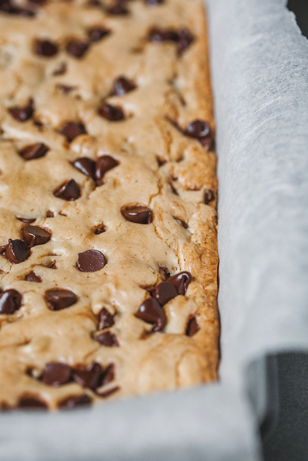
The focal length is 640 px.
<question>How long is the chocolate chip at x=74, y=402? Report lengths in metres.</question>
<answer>0.011 m</answer>
